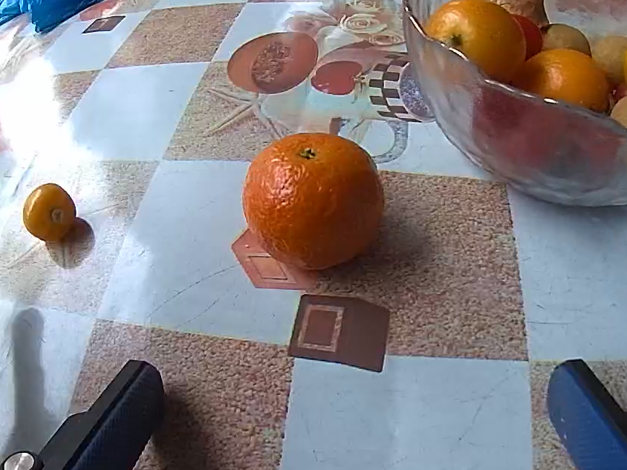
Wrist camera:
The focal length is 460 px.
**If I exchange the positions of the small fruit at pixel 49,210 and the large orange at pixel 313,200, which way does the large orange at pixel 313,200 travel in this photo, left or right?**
left

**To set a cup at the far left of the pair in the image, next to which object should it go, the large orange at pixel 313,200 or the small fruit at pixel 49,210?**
the small fruit

